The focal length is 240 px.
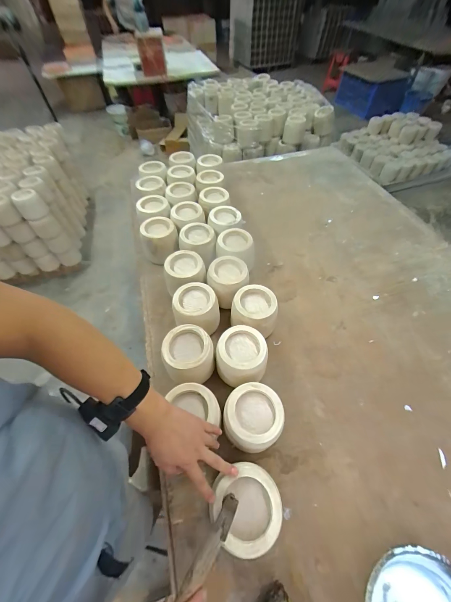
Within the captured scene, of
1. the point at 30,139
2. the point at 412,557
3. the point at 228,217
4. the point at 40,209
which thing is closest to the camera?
the point at 412,557

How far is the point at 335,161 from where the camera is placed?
1.186 metres

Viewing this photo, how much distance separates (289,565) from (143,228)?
0.928 meters

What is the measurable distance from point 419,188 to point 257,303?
2.104 meters

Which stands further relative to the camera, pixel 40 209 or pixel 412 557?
pixel 40 209

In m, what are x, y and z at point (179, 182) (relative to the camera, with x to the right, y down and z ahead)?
(-0.193, -0.498, 1.000)

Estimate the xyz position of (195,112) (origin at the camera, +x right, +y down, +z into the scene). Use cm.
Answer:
(-21.9, -135.4, 171.1)

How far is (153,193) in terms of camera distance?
939mm

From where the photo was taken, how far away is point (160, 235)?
2.679ft

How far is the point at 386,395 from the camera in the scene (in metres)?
0.627

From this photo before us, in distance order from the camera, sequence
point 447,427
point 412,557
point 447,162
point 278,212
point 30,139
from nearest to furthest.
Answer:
point 412,557
point 447,427
point 278,212
point 30,139
point 447,162

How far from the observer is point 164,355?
22.49 inches

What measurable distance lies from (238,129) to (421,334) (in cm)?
135.4

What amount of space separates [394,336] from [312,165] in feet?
3.057

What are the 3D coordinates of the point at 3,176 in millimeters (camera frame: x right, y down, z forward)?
(-1279, -716, 1374)

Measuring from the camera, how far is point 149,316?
30.49 inches

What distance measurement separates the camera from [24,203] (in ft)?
4.116

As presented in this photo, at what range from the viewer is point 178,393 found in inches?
20.88

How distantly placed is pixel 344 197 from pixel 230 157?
766mm

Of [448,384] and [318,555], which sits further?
[448,384]

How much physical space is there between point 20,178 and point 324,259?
5.523ft

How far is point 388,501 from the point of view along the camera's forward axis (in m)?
0.506

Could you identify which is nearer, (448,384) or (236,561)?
(236,561)
